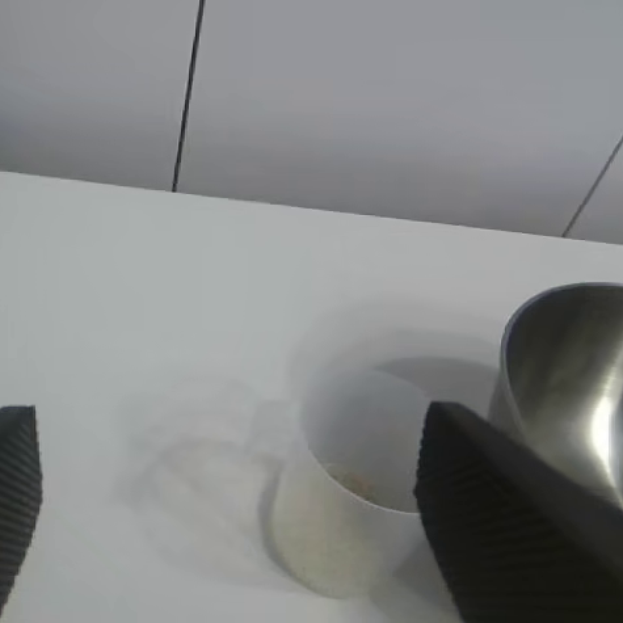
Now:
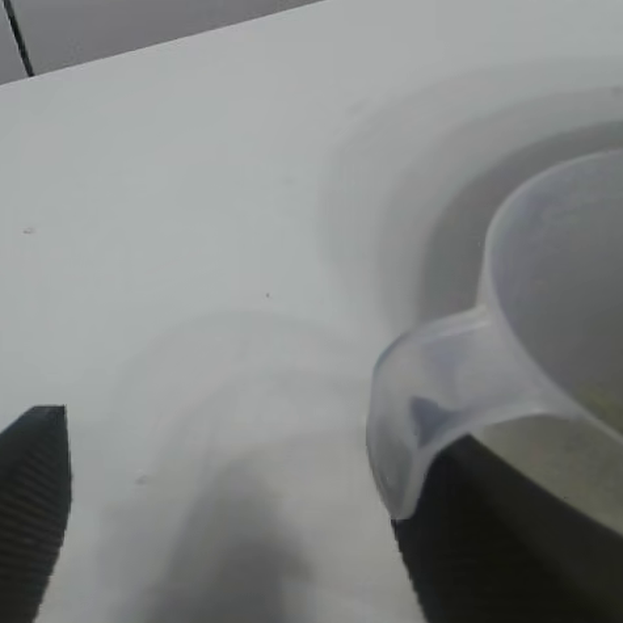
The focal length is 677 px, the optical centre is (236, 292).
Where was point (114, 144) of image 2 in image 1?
[214, 257]
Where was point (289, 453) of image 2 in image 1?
[230, 457]
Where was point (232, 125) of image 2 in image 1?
[286, 274]
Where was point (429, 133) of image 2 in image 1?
[394, 328]
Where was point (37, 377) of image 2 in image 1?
[125, 368]
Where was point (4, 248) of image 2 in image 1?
[132, 293]
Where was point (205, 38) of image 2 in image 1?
[296, 210]
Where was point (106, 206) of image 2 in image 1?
[195, 293]
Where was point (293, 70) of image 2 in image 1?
[338, 254]
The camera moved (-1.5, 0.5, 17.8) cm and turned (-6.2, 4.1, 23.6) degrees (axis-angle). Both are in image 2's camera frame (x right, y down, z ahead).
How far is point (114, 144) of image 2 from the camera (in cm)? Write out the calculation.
Same point in image 1: (214, 257)
Lens distortion: small
Corrected for the turn = (214, 257) rotated by (6.2, -4.1, -23.6) degrees = (139, 206)
Shift in y = 206 - 144 = 62 px
Pixels from centre = 206 - 292 = -86 px
Depth = (focal length × move down - pixels from centre × move ahead) / shift = (677 × 0.5 - (-86) × 17.8) / 62 = (338.5 - (-1530.8)) / 62 = 1869.3 / 62 = 30.1 cm
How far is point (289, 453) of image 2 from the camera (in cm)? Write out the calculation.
Same point in image 1: (230, 457)
Lens distortion: small
Corrected for the turn = (230, 457) rotated by (6.2, -4.1, -23.6) degrees = (234, 382)
Shift in y = 382 - 453 = -71 px
Pixels from centre = 382 - 292 = 90 px
Depth = (focal length × move down - pixels from centre × move ahead) / shift = (677 × 0.5 - 90 × 17.8) / (-71) = (338.5 - 1602) / (-71) = -1263.5 / (-71) = 17.8 cm
